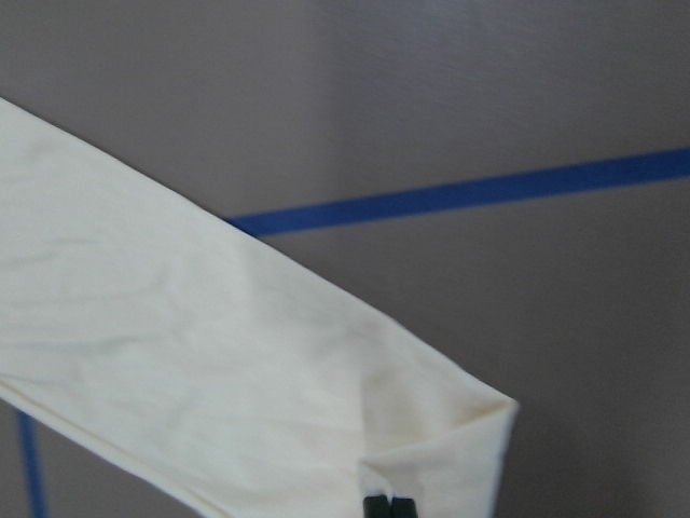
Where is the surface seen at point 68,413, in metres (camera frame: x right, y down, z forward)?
(-0.135, 0.076, 0.242)

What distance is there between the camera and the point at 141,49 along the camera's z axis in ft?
0.73

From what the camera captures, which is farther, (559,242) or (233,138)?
(233,138)

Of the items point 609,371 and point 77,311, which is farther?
point 77,311

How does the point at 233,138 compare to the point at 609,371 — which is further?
the point at 233,138

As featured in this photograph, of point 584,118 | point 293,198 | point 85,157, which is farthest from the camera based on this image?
point 85,157

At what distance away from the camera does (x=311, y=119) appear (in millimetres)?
205

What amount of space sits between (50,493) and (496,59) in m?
0.29

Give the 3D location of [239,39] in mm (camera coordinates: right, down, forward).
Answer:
(-45, -92, 211)

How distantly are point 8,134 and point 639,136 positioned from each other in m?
0.28

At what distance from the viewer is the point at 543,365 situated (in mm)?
187

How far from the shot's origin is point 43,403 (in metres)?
0.25

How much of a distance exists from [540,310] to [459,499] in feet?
0.26

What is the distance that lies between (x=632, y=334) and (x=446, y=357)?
0.218 feet

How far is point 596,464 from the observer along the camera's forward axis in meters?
0.18

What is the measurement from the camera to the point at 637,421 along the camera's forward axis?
0.18m

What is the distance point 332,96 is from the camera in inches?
7.95

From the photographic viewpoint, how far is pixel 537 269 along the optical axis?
186mm

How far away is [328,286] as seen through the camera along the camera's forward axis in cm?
20.4

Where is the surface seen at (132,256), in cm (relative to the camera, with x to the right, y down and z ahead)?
(-9.8, -0.1, 22.7)

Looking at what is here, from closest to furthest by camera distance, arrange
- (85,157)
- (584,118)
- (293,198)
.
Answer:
(584,118), (293,198), (85,157)

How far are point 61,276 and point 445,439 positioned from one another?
7.52 inches

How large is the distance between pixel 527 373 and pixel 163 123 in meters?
0.18
